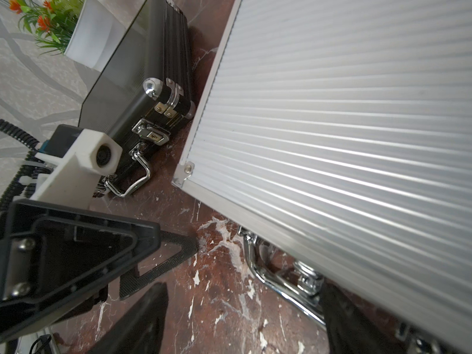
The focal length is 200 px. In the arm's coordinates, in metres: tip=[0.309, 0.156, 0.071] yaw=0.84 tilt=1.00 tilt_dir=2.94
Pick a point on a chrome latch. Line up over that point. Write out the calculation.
Chrome latch: at (146, 129)
Going straight down, the gripper lands at: (295, 280)
Error right in the image ≈ -0.161 m
Error up in the image ≈ 0.151 m
Image right, in the arm's axes = (cos(yaw), sin(yaw)) = (cos(0.84), sin(0.84)) = (0.667, 0.745)
Image up, in the arm's axes = (-sin(yaw), cos(yaw)) = (-0.745, 0.667)
Move = error right · image right + error up · image up = -0.161 · (0.667, 0.745) + 0.151 · (-0.745, 0.667) = (-0.220, -0.019) m
New position = tip + move = (0.309, 0.156) + (-0.220, -0.019) = (0.089, 0.137) m
Length of the move = √((-0.220)² + (-0.019)²) = 0.221 m
Lined up already (within 0.02 m)? 0.221 ≥ 0.02, so no
